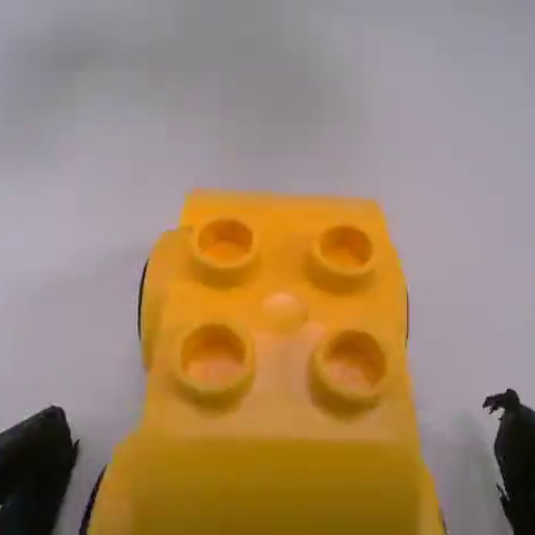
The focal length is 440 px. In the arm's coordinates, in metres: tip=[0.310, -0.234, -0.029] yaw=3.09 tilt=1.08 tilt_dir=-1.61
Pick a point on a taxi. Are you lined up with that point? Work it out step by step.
Taxi: at (280, 368)
Going straight down, the gripper lands at: (284, 429)
Offset right in the image ≈ -0.001 m
Offset up in the image ≈ -0.001 m
Image right, in the arm's axes = (cos(yaw), sin(yaw)) = (cos(3.09), sin(3.09)) = (-0.999, 0.052)
Image up, in the arm's axes = (-sin(yaw), cos(yaw)) = (-0.052, -0.999)
Move = offset right · image right + offset up · image up = -0.001 · (-0.999, 0.052) + (-0.001) · (-0.052, -0.999) = (0.001, 0.001) m
Target = tip + move = (0.310, -0.234) + (0.001, 0.001) = (0.311, -0.233) m
Length of the move = √(0.001² + 0.001²) = 0.001 m
Lined up (within 0.02 m)? 0.001 < 0.02, so yes
